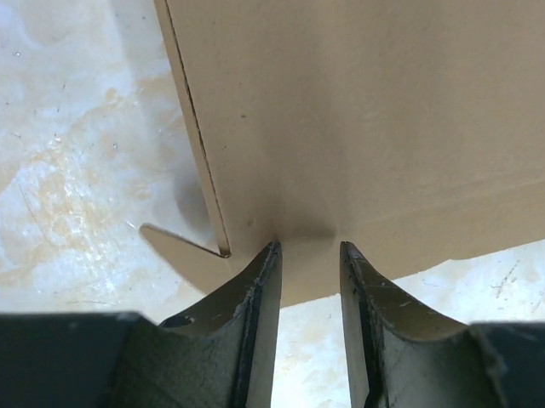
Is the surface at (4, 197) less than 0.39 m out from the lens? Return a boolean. True
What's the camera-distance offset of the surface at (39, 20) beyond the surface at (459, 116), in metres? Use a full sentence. Seen from the camera, the surface at (39, 20) lies further off than the surface at (459, 116) by about 0.030 m.
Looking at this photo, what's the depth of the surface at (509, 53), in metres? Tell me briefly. The depth of the surface at (509, 53) is 0.146 m.
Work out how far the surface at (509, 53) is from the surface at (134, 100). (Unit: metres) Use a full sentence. Taking depth into account, the surface at (509, 53) and the surface at (134, 100) are 0.178 m apart.
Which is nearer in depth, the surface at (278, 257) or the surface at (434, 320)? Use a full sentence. Comparing how far the surface at (278, 257) and the surface at (434, 320) are from the camera, the nearer is the surface at (434, 320).
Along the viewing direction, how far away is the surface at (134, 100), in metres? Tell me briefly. The surface at (134, 100) sits 0.194 m from the camera.
